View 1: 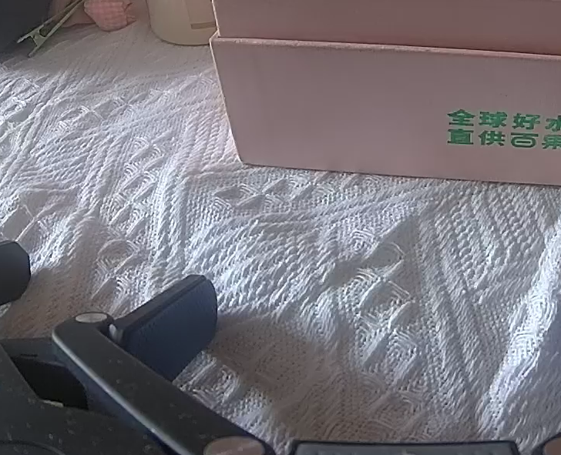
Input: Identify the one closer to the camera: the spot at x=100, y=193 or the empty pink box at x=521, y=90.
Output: the empty pink box at x=521, y=90
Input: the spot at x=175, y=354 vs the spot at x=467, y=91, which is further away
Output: the spot at x=467, y=91
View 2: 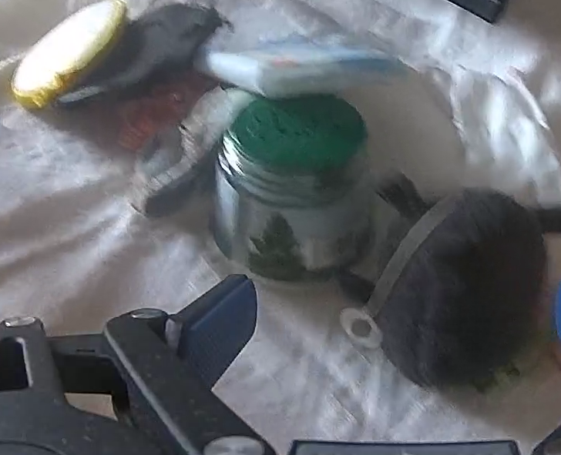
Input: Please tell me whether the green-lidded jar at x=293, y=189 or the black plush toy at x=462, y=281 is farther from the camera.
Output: the green-lidded jar
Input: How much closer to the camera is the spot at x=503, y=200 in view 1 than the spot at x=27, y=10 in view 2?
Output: 12.3 inches
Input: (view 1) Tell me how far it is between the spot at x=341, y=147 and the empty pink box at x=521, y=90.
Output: 2.4 inches
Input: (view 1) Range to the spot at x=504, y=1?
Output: 5.4 inches
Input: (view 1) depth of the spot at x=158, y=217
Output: 7.5 inches
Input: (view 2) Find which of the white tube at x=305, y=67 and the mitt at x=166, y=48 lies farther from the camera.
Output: the mitt
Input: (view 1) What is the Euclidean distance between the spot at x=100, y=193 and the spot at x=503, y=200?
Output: 5.5 inches
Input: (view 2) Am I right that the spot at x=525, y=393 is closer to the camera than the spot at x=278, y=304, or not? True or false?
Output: true
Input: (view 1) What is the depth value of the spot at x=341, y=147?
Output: 7.4 inches
